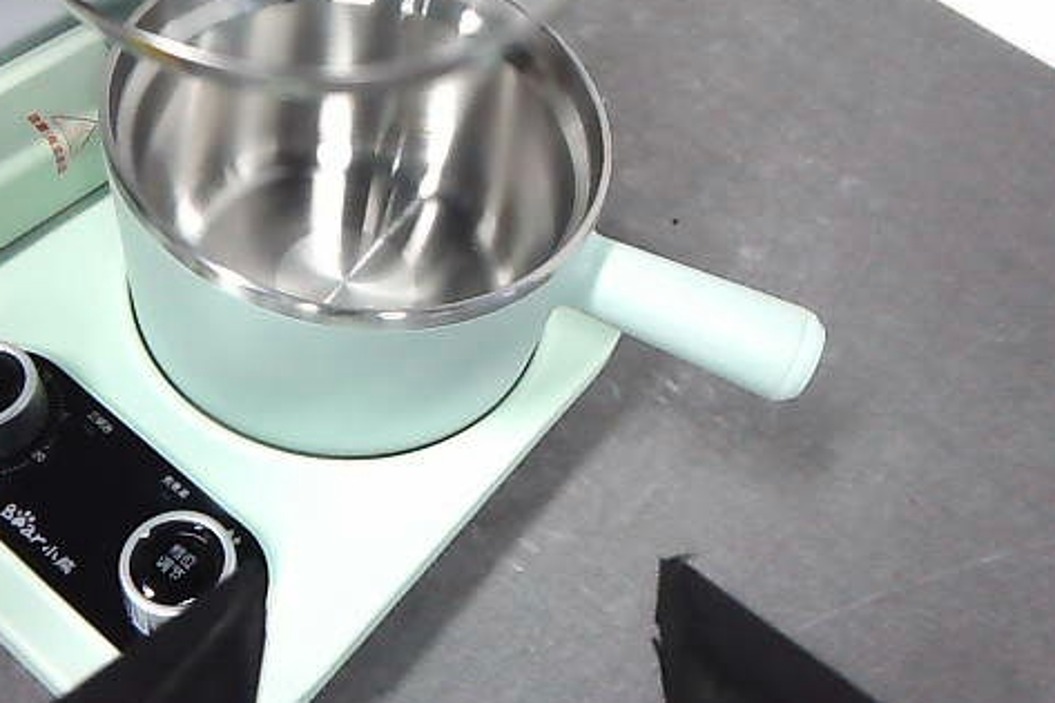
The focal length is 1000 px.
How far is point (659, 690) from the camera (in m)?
0.372
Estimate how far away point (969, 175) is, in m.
0.562
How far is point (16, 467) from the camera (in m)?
0.314
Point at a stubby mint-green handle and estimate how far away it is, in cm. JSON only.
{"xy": [737, 331], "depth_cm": 31.8}
